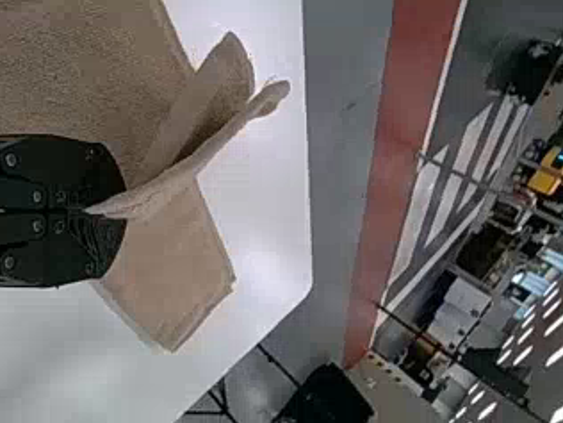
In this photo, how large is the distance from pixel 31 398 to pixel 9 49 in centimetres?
44.4

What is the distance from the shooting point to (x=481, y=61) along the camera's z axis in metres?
3.556

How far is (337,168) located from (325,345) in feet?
9.035

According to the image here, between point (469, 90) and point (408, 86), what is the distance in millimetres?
1249

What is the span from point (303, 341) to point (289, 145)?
145.60 inches

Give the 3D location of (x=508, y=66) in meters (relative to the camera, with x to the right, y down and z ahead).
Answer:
(2.401, -1.533, 4.215)

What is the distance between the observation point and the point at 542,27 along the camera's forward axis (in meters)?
4.340

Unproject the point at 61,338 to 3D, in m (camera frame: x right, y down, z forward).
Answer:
(-0.283, 0.163, 0.476)

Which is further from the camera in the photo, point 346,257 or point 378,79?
point 346,257

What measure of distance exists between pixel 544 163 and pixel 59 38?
8.069 metres

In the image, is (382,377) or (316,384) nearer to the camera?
(316,384)

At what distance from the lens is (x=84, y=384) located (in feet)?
1.814

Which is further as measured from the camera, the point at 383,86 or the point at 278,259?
the point at 383,86

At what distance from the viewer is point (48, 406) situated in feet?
1.703

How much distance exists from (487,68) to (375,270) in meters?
2.340

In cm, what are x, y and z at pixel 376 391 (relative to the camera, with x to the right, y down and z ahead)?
(150.5, 286.3, 621.7)

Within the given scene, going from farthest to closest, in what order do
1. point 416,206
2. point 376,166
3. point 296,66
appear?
point 416,206, point 376,166, point 296,66

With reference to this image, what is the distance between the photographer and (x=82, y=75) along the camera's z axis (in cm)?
33.6

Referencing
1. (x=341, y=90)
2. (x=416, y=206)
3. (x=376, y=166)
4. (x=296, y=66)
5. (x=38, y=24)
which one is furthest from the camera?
(x=416, y=206)

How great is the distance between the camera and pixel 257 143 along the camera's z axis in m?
0.554

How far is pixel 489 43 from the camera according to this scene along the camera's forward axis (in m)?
3.439

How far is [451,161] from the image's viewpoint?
442.5 centimetres

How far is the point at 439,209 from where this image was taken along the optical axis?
17.067 ft
